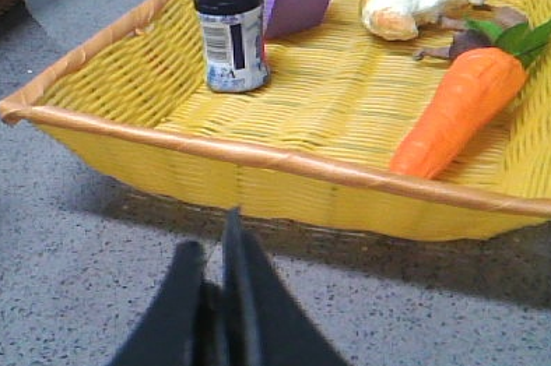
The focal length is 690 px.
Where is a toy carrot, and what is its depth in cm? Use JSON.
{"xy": [485, 76], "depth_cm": 39.5}
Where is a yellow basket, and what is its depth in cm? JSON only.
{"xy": [144, 62], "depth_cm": 47.5}
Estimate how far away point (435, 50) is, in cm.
50.3
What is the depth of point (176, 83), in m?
0.49
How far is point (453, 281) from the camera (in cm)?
33.2
